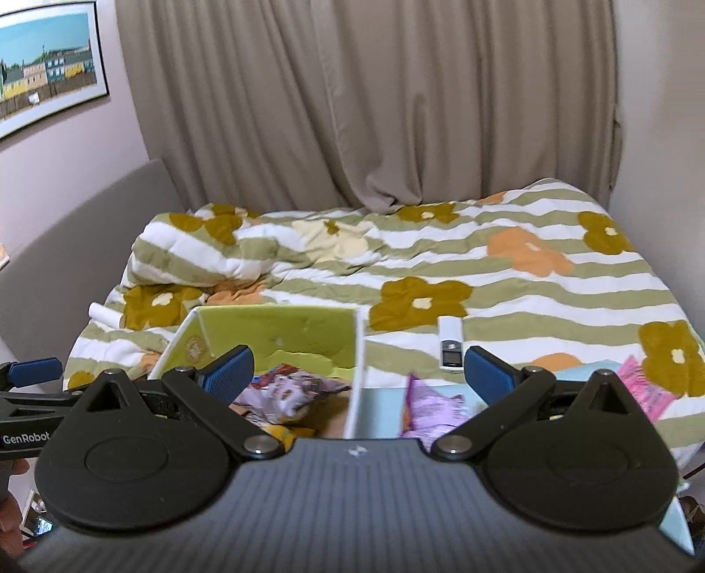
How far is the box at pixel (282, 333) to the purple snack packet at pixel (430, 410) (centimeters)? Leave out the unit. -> 23.1
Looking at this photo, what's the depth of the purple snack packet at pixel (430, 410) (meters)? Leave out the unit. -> 0.325
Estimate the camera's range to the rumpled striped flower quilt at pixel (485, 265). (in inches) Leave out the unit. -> 35.4
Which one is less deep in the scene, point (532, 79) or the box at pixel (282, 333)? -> box at pixel (282, 333)
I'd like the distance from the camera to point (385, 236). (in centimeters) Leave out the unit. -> 111.5
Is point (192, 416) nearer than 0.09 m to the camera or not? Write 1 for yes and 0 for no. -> 1
